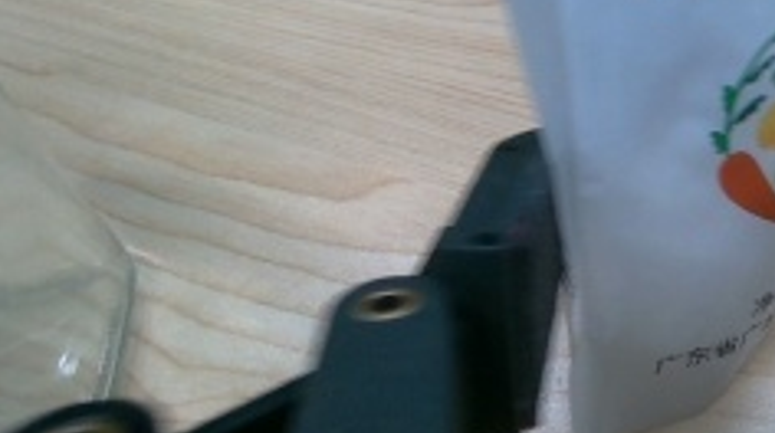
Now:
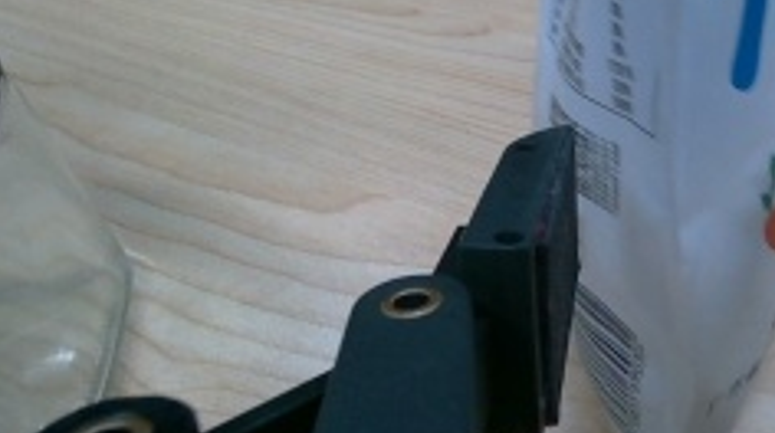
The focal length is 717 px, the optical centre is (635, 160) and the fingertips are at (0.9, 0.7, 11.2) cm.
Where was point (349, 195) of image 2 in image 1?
[367, 180]
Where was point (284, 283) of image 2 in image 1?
[300, 278]
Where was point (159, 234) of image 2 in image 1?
[166, 229]
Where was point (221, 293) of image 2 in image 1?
[233, 291]
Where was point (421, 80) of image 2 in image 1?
[441, 54]
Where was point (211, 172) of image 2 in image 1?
[220, 160]
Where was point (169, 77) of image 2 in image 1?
[173, 61]
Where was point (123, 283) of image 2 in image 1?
[125, 284]
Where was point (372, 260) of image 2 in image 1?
[394, 250]
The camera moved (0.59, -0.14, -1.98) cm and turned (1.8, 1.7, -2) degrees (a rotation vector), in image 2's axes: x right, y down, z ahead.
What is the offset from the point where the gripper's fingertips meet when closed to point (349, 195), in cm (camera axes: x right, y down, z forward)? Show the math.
Match in image 1: (367, 180)
Lens distortion: small
Without the rotation = (367, 180) rotated by (-1.8, -1.7, 2) degrees = (341, 193)
Disparity in x = 341 - 349 = -8 px, too small to triangulate
Estimated depth ~ 21.4 cm
Right of the camera = (x - centre x) * depth / focal length = (349 - 635) * 21.4 / 717 = -8.5 cm
Down from the camera = (y - centre y) * depth / focal length = (195 - 160) * 21.4 / 717 = 1.0 cm
From the fingertips = (right, down, depth) - fingertips = (-8.5, 1.0, 21.4) - (0.9, 0.7, 11.2) = (-9.4, 0.3, 10.2) cm
Would the fingertips close on that exact spot? no
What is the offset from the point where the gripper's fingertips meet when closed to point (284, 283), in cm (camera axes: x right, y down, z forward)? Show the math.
Match in image 1: (300, 278)
Lens distortion: small
Without the rotation = (300, 278) rotated by (-1.8, -1.7, 2) degrees = (267, 291)
Disparity in x = 267 - 284 = -17 px
Pixels from centre = 267 - 635 = -368 px
Depth = (focal length * move right - pixels from centre * move ahead) / disparity = (717 * 0.59 - (-368) * (-1.98)) / (-17) = (423.03 - 728.64) / (-17) = -305.61 / (-17) = 18.0 cm
Right of the camera = (x - centre x) * depth / focal length = (284 - 635) * 18.0 / 717 = -8.8 cm
Down from the camera = (y - centre y) * depth / focal length = (283 - 160) * 18.0 / 717 = 3.1 cm
From the fingertips = (right, down, depth) - fingertips = (-8.8, 3.1, 18.0) - (0.9, 0.7, 11.2) = (-9.7, 2.4, 6.8) cm
Would the fingertips close on that exact spot? no
